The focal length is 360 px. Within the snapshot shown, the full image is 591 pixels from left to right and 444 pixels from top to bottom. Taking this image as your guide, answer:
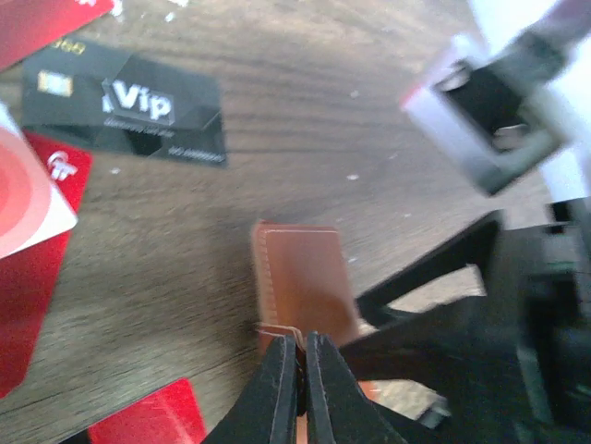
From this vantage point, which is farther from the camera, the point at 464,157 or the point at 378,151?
the point at 378,151

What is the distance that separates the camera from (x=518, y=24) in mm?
601

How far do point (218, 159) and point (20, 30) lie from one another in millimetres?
92

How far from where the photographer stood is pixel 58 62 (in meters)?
0.147

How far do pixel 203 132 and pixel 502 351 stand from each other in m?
0.160

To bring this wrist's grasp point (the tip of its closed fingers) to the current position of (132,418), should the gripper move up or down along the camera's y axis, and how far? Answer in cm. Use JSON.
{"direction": "down", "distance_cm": 3.3}

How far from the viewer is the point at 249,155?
7.79 inches

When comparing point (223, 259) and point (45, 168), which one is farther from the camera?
point (223, 259)

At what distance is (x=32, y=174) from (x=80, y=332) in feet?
0.194

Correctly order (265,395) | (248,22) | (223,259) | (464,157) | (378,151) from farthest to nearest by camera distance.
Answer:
(378,151) → (248,22) → (223,259) → (464,157) → (265,395)

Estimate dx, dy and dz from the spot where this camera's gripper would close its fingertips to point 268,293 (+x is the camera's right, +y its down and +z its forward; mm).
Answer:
(-12, -9, 41)

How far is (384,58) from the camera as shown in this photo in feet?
1.115

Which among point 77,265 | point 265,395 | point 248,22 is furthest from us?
point 248,22

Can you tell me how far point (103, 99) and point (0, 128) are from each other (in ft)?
0.133

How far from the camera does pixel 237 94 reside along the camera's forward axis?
20.6cm

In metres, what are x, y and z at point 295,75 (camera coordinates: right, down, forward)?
(-0.003, -0.102, 0.245)

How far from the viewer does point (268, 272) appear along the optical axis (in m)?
0.139

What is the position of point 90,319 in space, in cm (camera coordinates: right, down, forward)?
(-7.4, 3.3, 12.7)

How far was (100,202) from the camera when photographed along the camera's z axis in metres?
0.142

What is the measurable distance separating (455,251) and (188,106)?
14.4 centimetres

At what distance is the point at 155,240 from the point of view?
0.495 feet

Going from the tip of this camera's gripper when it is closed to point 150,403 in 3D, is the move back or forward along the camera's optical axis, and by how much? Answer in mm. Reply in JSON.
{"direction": "forward", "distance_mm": 36}

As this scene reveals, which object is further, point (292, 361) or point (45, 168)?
point (45, 168)

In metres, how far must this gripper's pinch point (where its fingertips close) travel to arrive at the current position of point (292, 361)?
0.019

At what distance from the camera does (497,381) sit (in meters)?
0.074

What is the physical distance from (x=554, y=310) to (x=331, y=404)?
5.9 cm

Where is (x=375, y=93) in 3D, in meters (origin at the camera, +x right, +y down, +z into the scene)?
(0.065, -0.112, 0.307)
